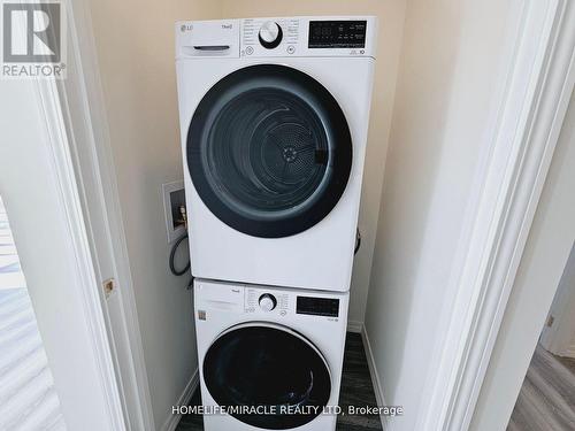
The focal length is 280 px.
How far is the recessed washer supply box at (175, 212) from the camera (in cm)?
128.0
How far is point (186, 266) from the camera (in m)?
1.319
